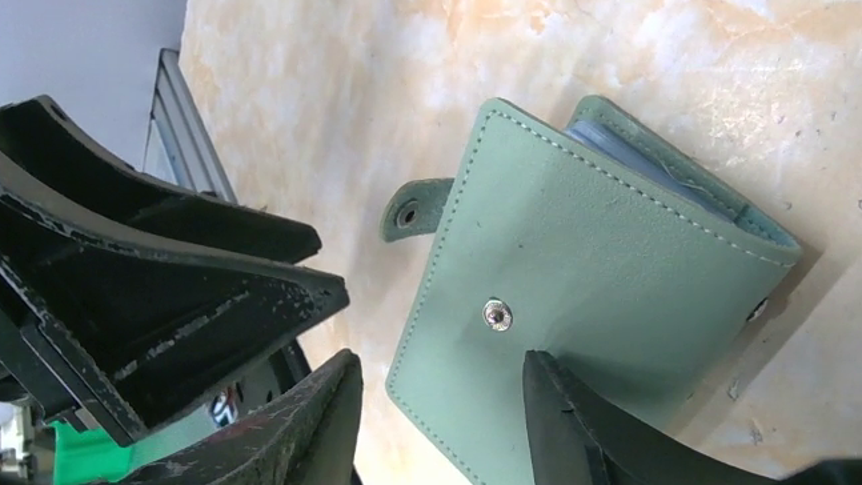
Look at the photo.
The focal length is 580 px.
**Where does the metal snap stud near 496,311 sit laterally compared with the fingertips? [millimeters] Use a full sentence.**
The off-center distance of the metal snap stud near 496,311 from the gripper centerline is 14 millimeters right.

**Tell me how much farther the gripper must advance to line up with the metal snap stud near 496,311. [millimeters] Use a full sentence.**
Along the gripper's pointing direction, the metal snap stud near 496,311 lies ahead of the fingertips by 12 millimeters.

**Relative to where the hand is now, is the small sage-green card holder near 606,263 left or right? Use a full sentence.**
In the photo, the small sage-green card holder near 606,263 is found to the right of the gripper.

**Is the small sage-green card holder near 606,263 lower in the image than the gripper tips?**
No.

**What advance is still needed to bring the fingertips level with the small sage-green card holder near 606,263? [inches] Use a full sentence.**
The axial distance from the jaws to the small sage-green card holder near 606,263 is 0.3 inches.

